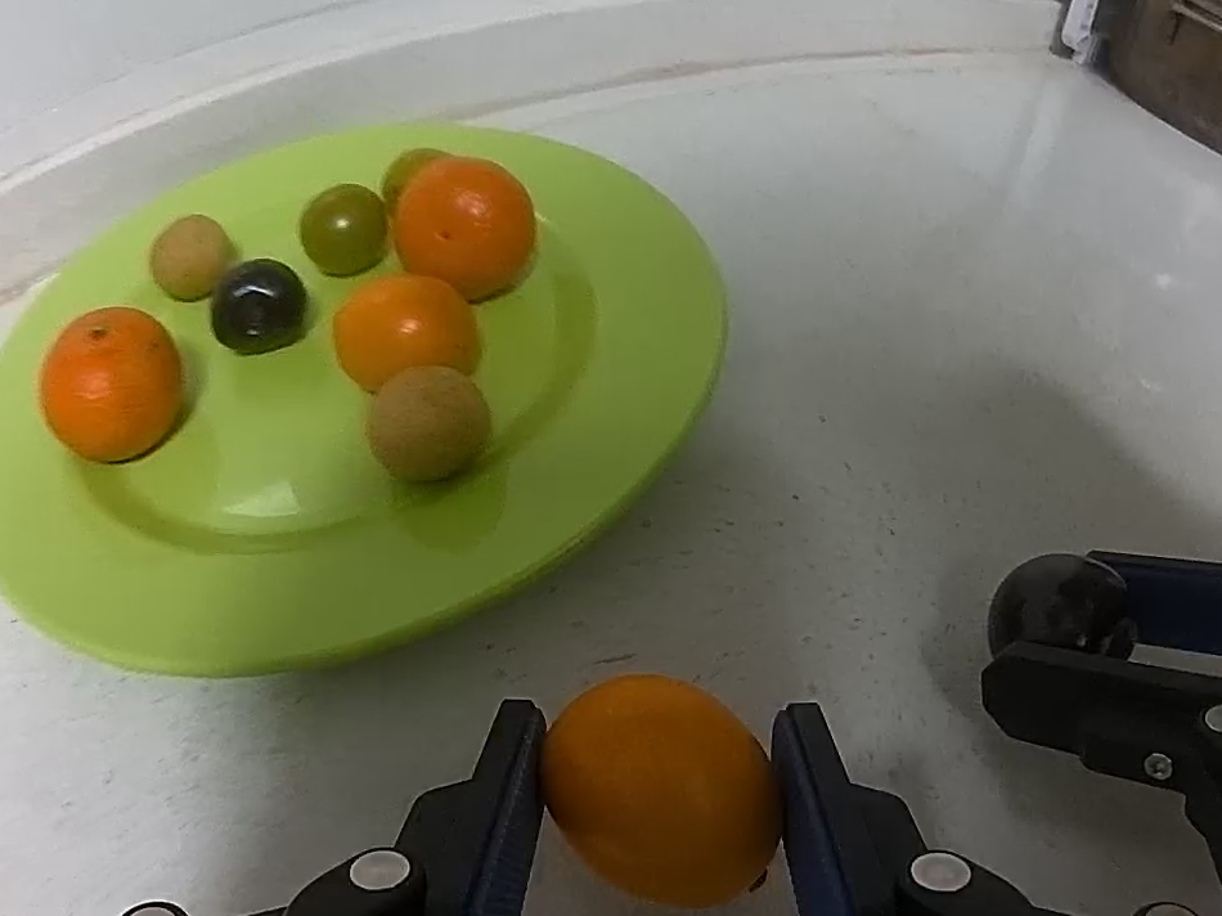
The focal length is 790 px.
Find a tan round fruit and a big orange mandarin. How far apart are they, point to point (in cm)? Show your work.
Tan round fruit: pixel (427, 420), depth: about 15.9 cm
Big orange mandarin: pixel (656, 785), depth: about 10.2 cm
Difference across the image: about 7.4 cm
Depth difference = 15.9 - 10.2 = 5.7 cm
Distance = sqrt(difference across the image^2 + depth difference^2) = sqrt(7.4^2 + 5.7^2) = 9.3 cm
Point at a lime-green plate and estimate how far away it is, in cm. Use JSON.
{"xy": [250, 547], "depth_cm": 15.6}
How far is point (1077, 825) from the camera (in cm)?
13.6
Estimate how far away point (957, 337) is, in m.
0.229
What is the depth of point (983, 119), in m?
0.360
